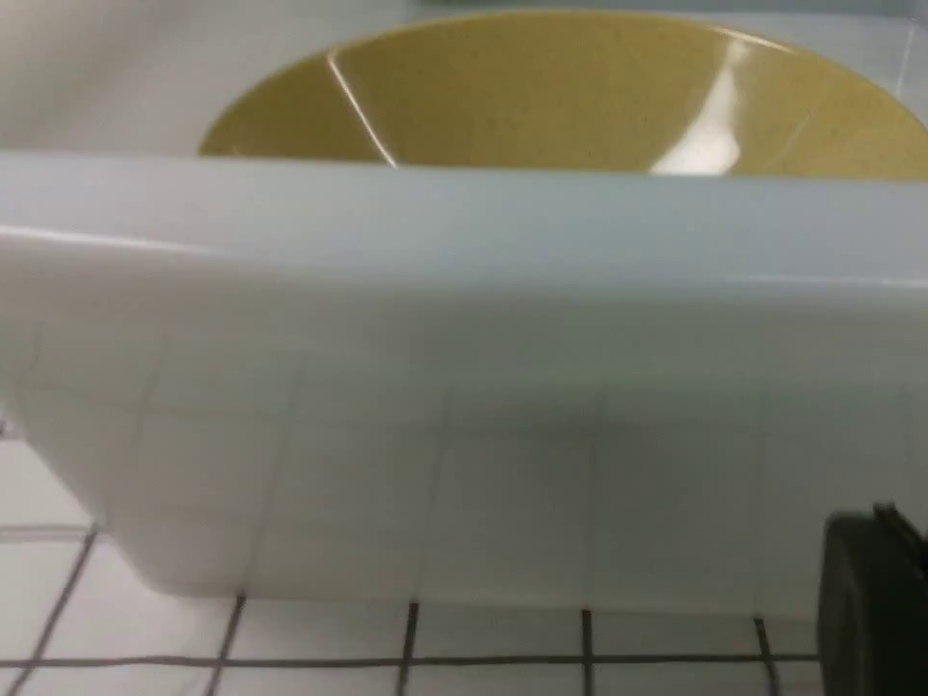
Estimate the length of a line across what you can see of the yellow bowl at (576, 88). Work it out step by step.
Actual size ≈ 21.4 cm
Edge pixels: (263, 81), (895, 100)
Size in the image = √((895 − 263)² + (100 − 81)²) = 632 px
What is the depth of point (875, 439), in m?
0.15
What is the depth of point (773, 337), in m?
0.13
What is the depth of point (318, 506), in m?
0.19
